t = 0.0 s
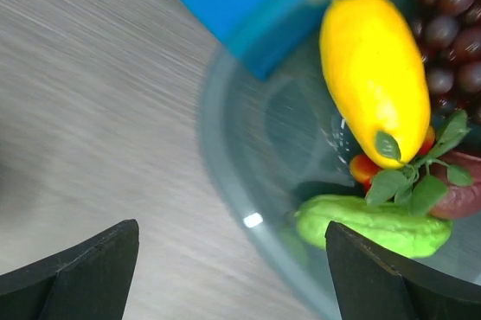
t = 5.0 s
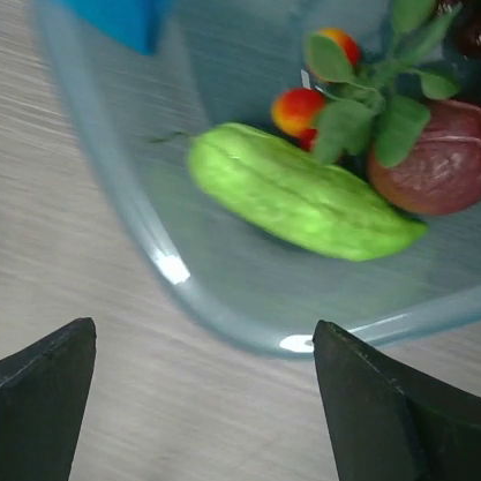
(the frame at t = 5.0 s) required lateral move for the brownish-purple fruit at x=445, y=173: Right.
